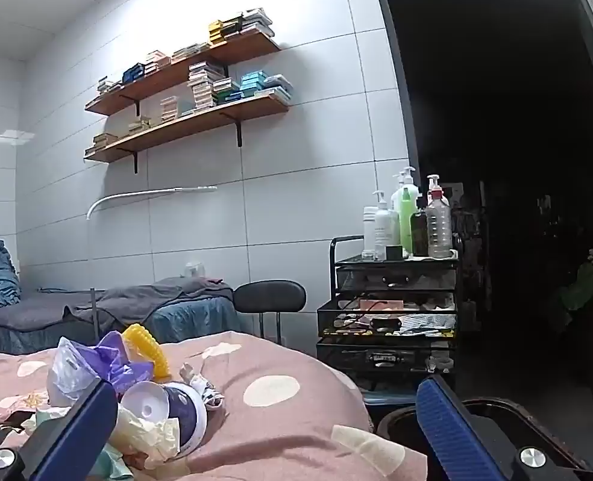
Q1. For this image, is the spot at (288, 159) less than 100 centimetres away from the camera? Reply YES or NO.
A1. NO.

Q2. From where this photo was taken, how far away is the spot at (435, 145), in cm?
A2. 143.3

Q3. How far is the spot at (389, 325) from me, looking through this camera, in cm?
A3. 79.3

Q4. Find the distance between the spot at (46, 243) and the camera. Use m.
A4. 2.353

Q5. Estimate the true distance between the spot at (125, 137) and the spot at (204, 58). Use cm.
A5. 57.6

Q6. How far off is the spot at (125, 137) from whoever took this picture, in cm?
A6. 172.5

